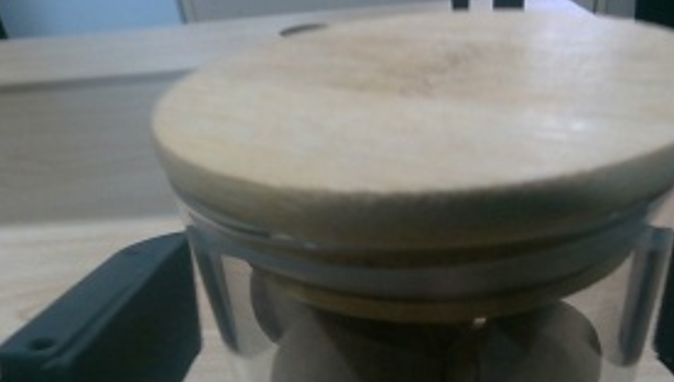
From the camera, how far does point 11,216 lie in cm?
23.7

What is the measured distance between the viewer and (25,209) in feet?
0.793

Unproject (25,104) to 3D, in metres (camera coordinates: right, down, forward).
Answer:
(-0.211, -0.059, 0.383)

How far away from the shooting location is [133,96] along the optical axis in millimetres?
373

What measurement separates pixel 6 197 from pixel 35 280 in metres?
0.082

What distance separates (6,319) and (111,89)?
249 millimetres

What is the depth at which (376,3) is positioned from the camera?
5.115 ft

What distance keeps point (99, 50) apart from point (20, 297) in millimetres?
380

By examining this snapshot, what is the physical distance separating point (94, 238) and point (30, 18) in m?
1.709

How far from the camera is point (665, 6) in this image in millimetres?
1291

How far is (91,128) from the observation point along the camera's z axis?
12.81 inches

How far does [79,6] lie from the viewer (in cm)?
162.0

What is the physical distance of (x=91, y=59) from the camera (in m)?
0.481

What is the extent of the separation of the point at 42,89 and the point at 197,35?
0.516 ft

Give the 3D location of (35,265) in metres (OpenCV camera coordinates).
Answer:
(-0.110, 0.028, 0.202)

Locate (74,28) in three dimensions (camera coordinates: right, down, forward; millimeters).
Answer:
(-765, -476, 1651)

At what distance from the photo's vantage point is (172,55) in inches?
18.22
